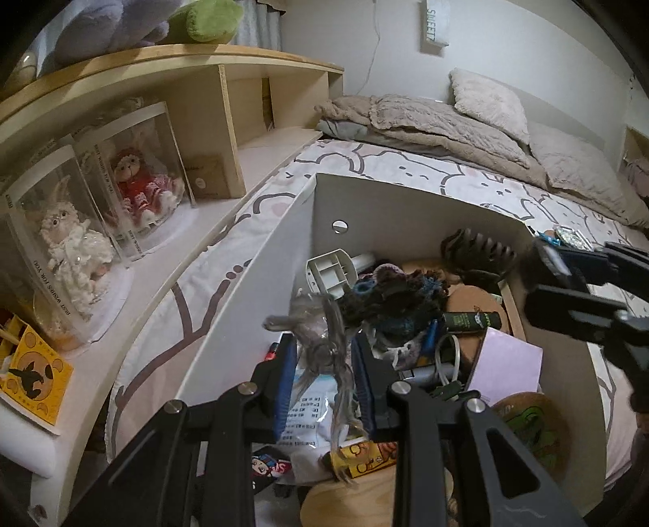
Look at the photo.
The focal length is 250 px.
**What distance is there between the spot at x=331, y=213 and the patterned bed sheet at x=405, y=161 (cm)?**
52.4 cm

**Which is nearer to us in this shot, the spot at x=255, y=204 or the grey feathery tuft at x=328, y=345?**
the grey feathery tuft at x=328, y=345

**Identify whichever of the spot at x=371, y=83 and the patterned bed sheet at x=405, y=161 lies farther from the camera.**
the spot at x=371, y=83

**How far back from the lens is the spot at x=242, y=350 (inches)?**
5.9 in

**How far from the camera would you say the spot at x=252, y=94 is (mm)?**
727 mm

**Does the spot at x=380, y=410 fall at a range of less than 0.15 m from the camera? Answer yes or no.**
yes

